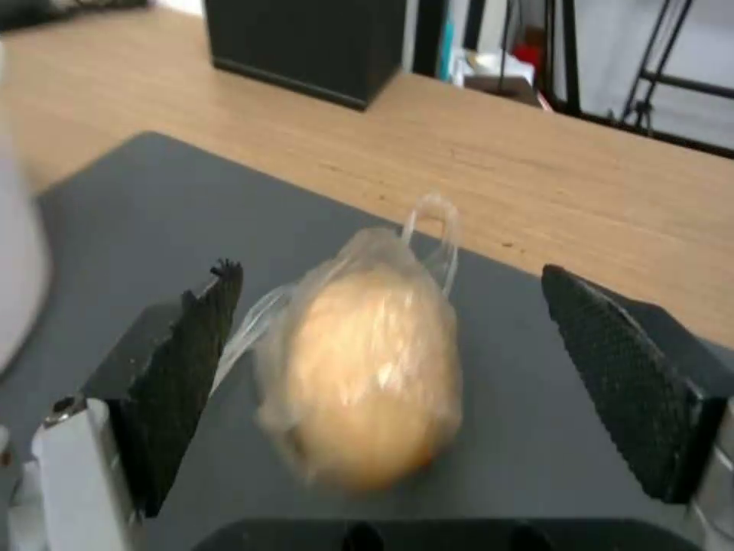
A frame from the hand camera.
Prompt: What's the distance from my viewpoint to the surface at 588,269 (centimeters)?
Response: Roughly 26.3 cm.

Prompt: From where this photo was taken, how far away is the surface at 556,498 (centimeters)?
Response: Roughly 16.7 cm.

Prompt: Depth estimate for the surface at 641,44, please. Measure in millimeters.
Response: Roughly 2162 mm.

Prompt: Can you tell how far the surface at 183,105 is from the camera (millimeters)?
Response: Roughly 385 mm.

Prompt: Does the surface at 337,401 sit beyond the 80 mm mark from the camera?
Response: Yes.

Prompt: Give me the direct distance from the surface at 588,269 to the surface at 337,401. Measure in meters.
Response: Roughly 0.206 m.

